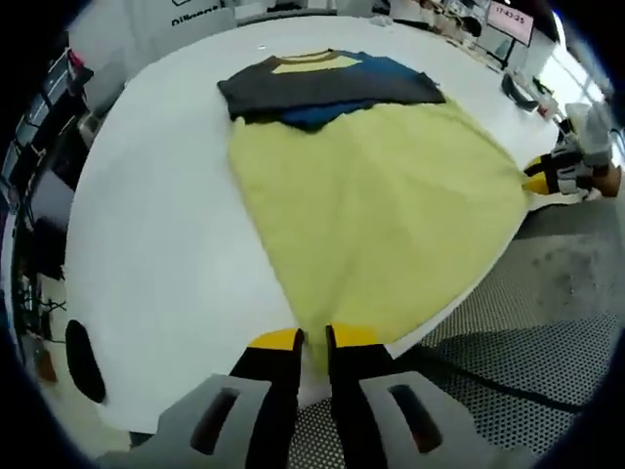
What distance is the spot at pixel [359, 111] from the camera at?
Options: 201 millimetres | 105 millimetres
201 millimetres
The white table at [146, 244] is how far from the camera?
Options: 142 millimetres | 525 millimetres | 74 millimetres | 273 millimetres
142 millimetres
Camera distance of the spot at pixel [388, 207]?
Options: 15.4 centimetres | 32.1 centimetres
15.4 centimetres
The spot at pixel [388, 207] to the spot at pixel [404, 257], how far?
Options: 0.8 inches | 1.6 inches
1.6 inches
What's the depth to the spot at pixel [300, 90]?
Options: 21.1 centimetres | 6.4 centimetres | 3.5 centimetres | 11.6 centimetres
21.1 centimetres
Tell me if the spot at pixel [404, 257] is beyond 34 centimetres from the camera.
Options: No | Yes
No
